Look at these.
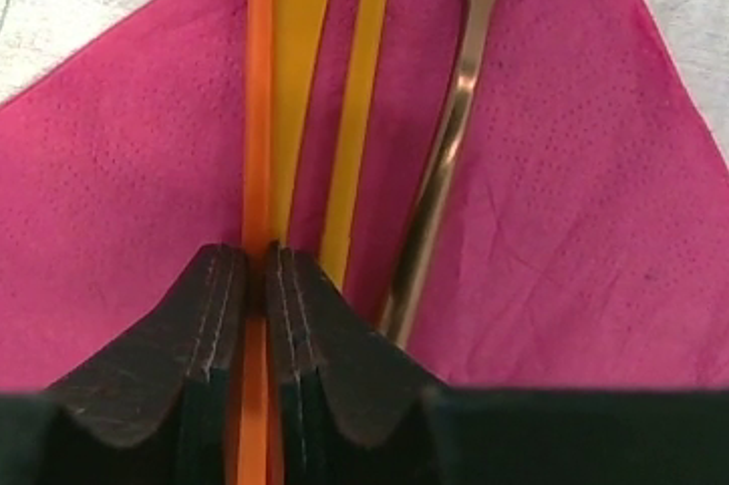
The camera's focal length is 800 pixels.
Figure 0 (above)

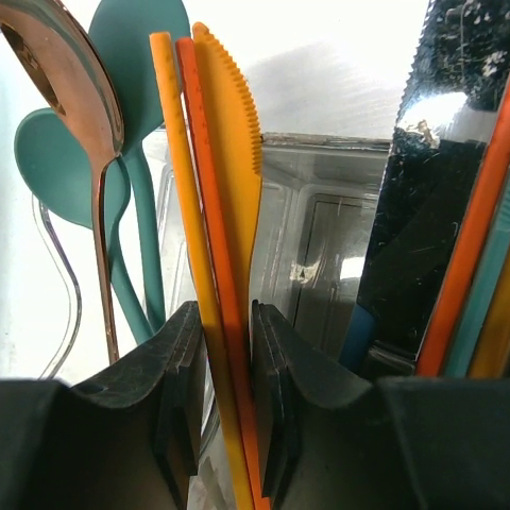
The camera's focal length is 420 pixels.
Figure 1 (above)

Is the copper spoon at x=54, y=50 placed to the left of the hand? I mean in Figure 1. yes
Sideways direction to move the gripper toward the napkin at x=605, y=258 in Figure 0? right
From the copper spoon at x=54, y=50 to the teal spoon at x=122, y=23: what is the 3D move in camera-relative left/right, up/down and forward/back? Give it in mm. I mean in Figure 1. 14 millimetres to the right, then 12 millimetres up, then 10 millimetres forward
